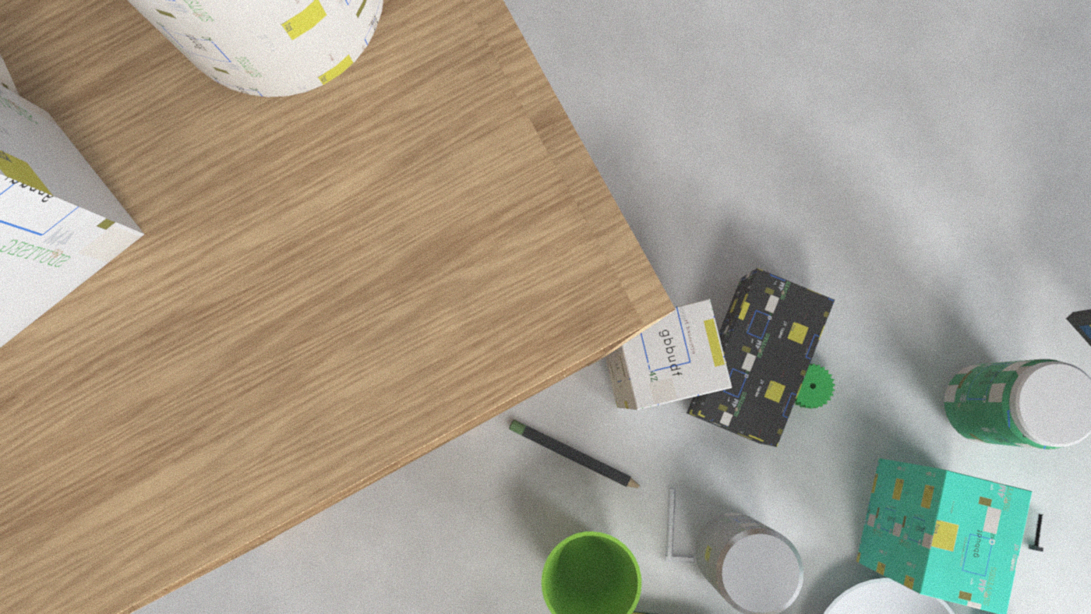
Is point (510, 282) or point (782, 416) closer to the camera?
point (510, 282)

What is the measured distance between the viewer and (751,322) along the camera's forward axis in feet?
2.945

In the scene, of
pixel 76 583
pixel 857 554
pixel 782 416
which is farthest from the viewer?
pixel 857 554

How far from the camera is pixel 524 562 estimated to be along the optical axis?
3.139ft

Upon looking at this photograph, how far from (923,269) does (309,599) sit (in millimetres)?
603

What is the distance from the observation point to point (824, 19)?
0.997 meters

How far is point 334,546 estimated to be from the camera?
95.7 centimetres

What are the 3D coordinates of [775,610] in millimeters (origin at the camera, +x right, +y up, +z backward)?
(172, -227, -835)

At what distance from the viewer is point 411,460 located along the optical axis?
3.116 ft

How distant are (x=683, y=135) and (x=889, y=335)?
250 millimetres

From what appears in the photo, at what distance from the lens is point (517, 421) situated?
0.960 metres

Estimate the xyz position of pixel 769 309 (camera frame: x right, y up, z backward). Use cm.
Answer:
(18.0, -0.2, -89.9)

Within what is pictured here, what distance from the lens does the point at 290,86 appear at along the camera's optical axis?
425mm

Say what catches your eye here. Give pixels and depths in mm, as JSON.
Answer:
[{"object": "pencil", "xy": [573, 454], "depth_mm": 955}, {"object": "box", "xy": [944, 534], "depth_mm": 800}]

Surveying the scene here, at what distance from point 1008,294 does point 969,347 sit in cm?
5.9

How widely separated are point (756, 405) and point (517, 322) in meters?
0.496

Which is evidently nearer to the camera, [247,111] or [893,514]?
[247,111]

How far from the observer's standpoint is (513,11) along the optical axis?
0.996m
